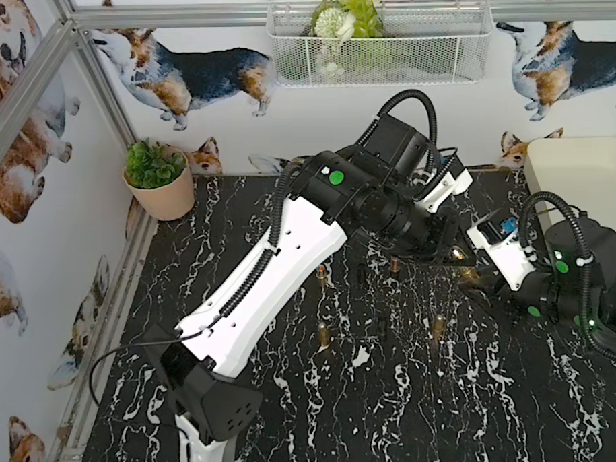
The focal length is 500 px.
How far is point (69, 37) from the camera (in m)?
0.924
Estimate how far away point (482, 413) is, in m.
0.869
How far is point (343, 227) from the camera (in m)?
0.507
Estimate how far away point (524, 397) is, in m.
0.888
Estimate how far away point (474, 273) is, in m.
0.682
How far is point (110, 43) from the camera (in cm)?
99.8
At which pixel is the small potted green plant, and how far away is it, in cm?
(159, 176), 105.2 cm
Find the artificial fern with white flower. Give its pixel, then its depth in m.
(352, 12), 0.831 m
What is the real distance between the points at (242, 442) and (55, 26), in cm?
80.6
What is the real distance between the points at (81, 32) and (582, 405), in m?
1.136
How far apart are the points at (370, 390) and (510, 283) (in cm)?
41.2
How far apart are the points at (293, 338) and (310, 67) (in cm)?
50.5
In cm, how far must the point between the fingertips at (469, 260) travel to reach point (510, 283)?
8.8
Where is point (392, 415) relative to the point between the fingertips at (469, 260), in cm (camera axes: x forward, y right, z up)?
19.0, -9.4, -28.3
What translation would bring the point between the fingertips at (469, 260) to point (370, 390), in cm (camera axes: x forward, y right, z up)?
21.9, -13.3, -25.1
